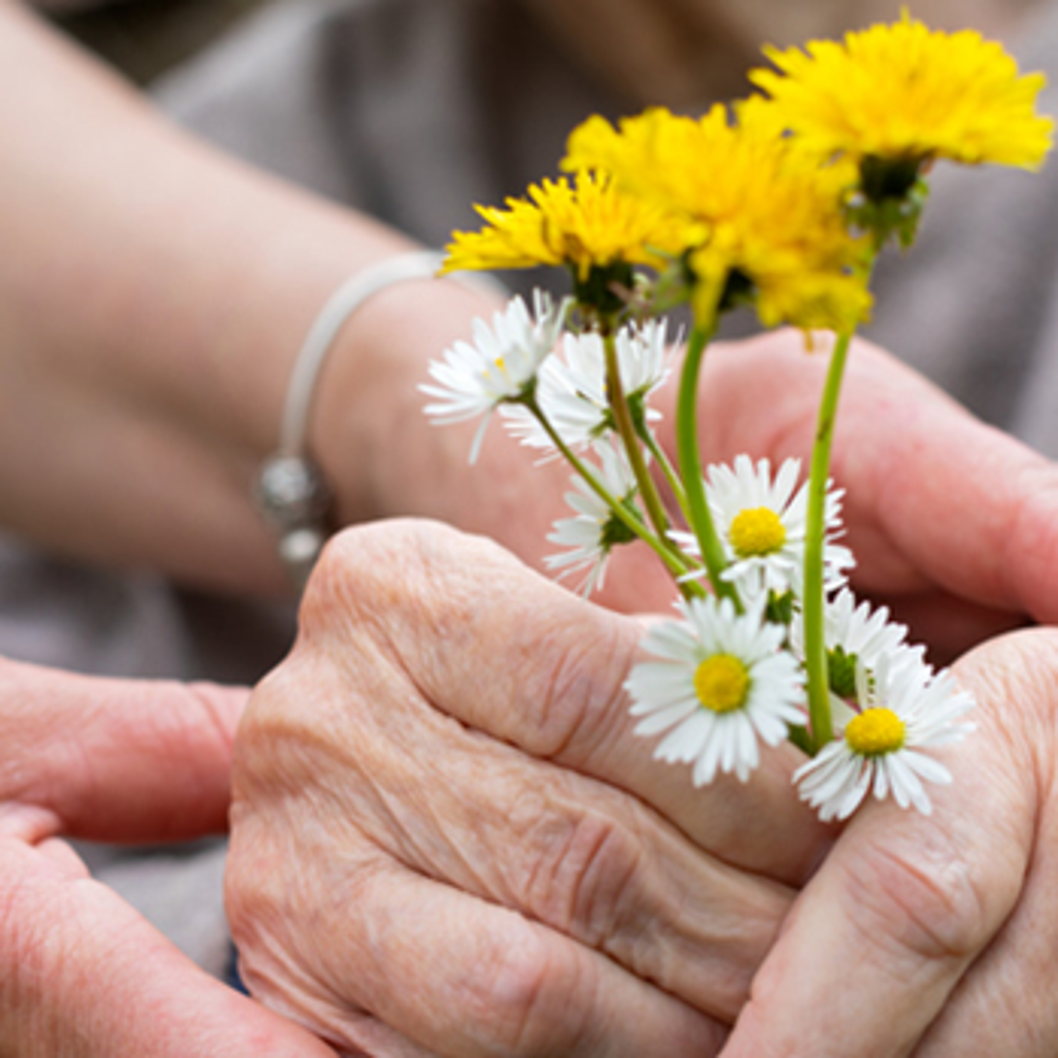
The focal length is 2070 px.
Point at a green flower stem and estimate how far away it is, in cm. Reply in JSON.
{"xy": [816, 547], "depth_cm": 29.3}
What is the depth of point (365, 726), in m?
0.36
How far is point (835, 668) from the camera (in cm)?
31.3
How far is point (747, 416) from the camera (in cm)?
43.4
